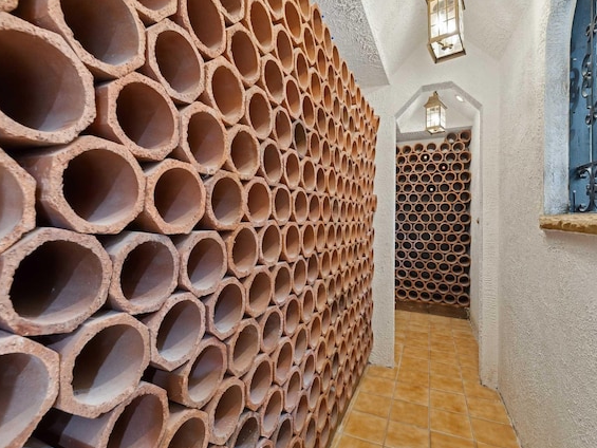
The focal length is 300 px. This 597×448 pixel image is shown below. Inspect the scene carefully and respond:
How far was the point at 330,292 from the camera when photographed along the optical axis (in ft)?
4.84

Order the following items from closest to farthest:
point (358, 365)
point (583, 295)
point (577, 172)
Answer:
point (583, 295)
point (577, 172)
point (358, 365)

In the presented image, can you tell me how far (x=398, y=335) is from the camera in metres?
2.96

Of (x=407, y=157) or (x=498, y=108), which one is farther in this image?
(x=407, y=157)

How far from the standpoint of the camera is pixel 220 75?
744 mm

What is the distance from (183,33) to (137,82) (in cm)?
16

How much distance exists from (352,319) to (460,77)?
1.91 meters

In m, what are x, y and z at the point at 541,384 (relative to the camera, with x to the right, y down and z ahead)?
(1.05, 0.69, 1.25)

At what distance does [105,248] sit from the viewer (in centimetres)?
48

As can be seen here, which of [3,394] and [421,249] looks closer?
[3,394]

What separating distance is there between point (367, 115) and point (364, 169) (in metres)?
0.38

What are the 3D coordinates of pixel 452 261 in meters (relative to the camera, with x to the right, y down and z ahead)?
(1.89, 0.46, 3.59)

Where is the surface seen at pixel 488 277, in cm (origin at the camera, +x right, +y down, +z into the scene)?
(141, 39, 216)

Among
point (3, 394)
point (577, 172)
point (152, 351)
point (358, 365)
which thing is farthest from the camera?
point (358, 365)

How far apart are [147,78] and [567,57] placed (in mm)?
1644

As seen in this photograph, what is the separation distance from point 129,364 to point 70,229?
25 cm

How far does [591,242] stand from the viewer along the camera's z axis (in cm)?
88

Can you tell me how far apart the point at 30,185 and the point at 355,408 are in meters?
2.00

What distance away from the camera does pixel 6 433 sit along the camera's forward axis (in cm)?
36

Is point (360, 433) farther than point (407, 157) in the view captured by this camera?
No

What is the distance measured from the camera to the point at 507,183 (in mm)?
1854

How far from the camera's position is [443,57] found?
4.98ft

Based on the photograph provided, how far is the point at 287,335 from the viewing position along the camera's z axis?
1051 mm
